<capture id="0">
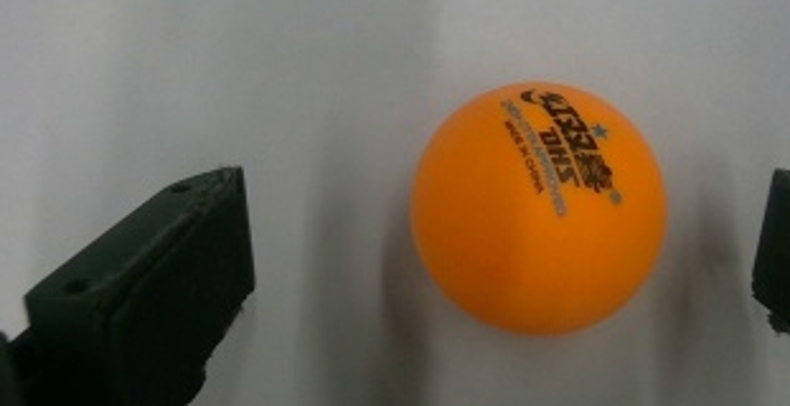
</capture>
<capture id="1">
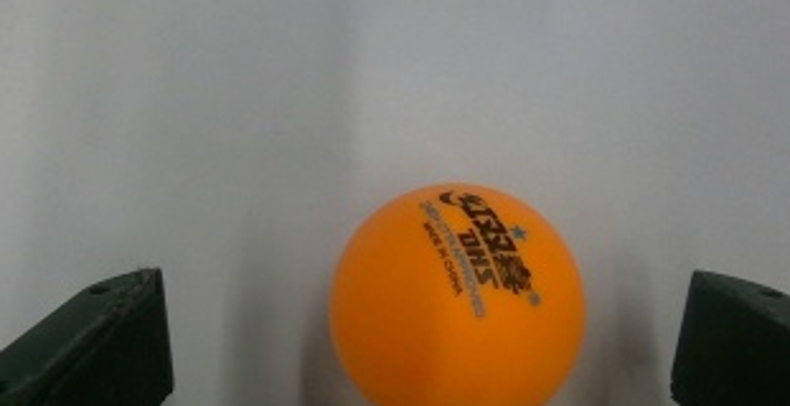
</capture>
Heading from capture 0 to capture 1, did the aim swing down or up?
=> up
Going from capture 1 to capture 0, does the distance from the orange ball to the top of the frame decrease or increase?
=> decrease
